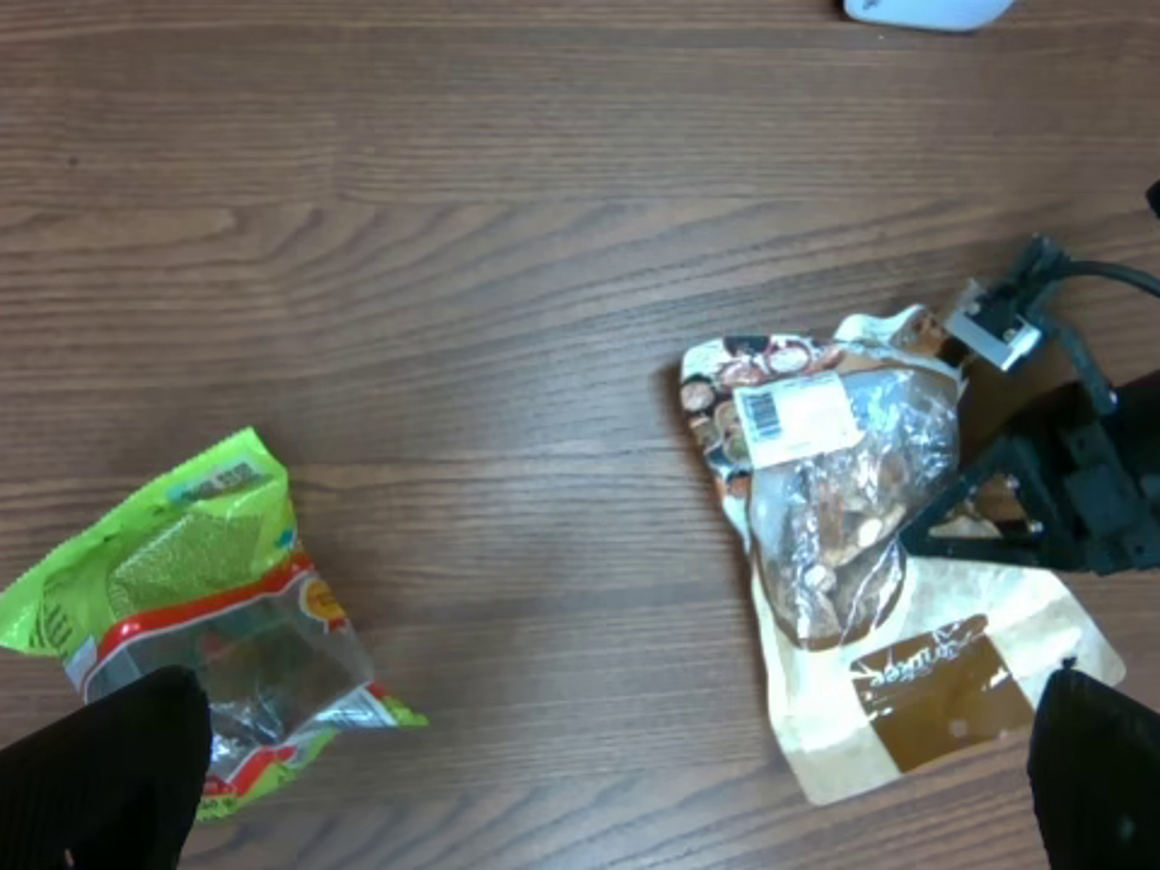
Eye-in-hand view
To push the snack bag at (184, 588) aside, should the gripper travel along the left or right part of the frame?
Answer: Left.
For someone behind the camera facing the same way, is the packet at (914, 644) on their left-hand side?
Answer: No.
